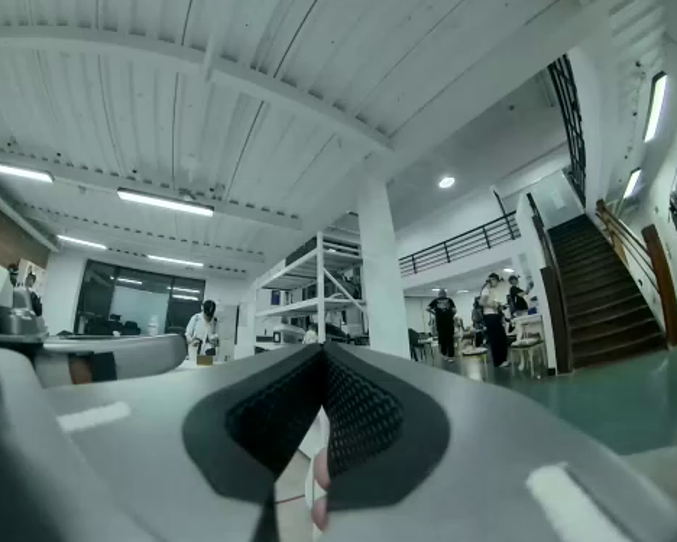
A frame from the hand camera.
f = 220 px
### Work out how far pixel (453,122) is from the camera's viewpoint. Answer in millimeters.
Roughly 1419 millimeters from the viewpoint.

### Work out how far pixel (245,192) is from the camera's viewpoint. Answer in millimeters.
Roughly 2626 millimeters from the viewpoint.

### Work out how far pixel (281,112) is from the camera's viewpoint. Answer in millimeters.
Roughly 1539 millimeters from the viewpoint.

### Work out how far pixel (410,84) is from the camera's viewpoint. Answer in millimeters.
Roughly 1326 millimeters from the viewpoint.

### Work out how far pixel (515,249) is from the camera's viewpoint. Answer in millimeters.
Roughly 5313 millimeters from the viewpoint.

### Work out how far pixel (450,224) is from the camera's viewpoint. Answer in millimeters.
Roughly 7125 millimeters from the viewpoint.

